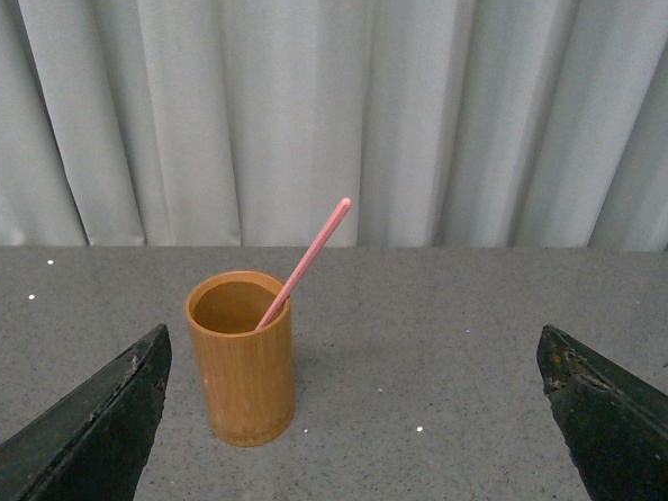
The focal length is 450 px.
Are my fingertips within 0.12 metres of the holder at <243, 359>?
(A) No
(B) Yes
(A)
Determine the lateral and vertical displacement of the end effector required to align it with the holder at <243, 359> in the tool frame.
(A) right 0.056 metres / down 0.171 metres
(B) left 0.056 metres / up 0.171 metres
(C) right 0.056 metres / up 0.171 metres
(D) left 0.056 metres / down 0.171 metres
(D)
